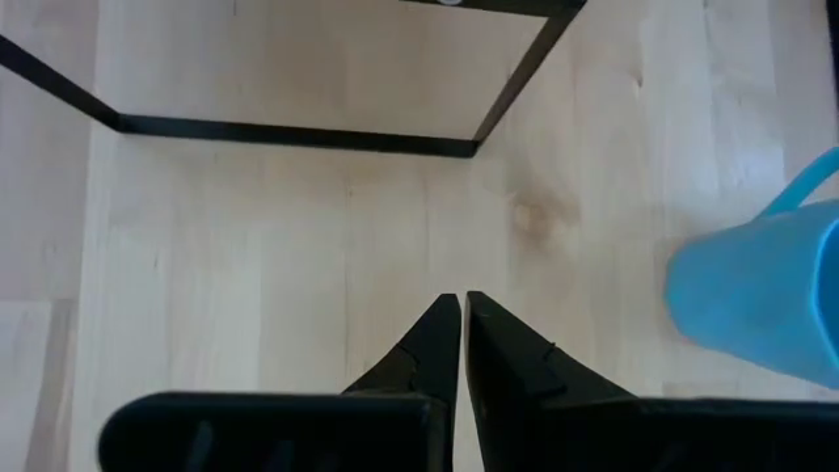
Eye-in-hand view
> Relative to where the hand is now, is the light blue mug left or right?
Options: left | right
right
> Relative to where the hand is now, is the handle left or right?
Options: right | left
right
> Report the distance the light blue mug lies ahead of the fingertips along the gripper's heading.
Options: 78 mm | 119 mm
78 mm
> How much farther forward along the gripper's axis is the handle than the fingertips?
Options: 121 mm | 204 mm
121 mm
